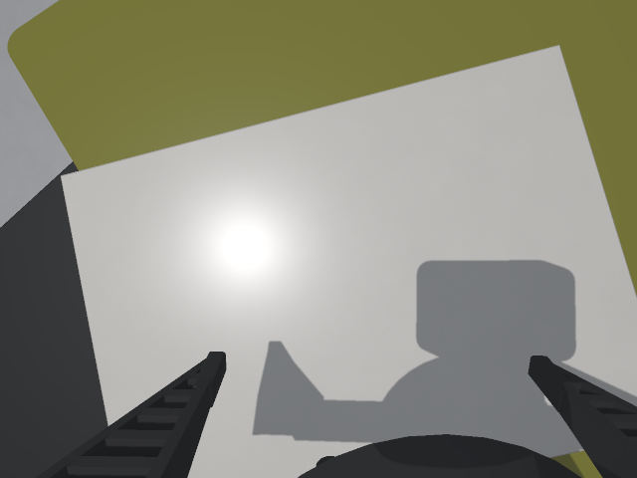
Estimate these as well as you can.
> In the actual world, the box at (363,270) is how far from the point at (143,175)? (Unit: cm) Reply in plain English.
Looks like 10.9 centimeters.
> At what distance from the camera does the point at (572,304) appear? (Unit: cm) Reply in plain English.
It's roughly 18.1 centimeters from the lens.
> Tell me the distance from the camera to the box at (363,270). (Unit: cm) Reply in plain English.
Around 18.8 centimeters.
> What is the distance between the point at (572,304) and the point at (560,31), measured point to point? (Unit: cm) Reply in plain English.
~19.7 centimeters
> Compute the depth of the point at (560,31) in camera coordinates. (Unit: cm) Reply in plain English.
28.1 centimeters or so.
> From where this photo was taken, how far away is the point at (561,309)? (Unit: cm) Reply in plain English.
Close to 18.1 centimeters.
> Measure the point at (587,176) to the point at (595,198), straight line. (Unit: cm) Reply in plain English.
1.0 centimeters
